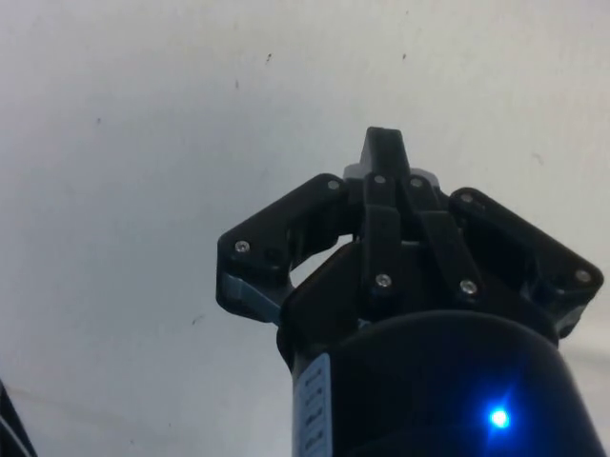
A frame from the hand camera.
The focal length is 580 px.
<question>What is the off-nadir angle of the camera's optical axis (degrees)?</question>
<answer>34</answer>
